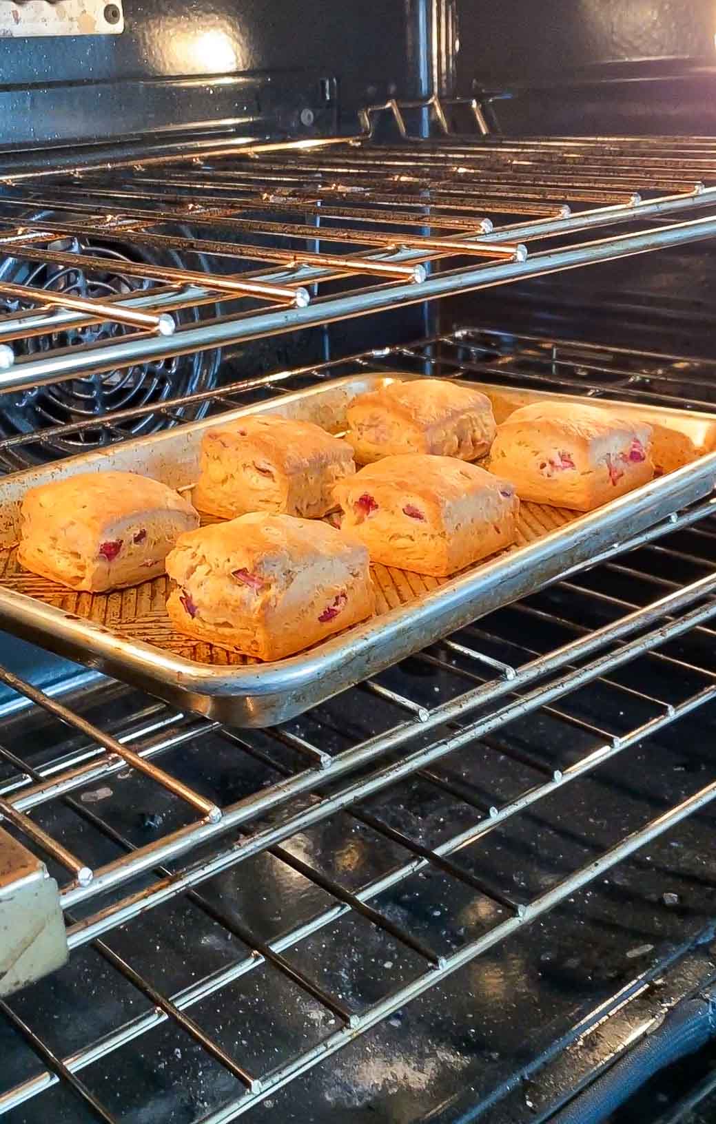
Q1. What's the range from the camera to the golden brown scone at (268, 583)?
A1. It's roughly 75.6cm from the lens.

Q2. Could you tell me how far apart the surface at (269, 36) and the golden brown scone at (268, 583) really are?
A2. Close to 35.8cm.

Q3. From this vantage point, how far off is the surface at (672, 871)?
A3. 84.2cm, roughly.

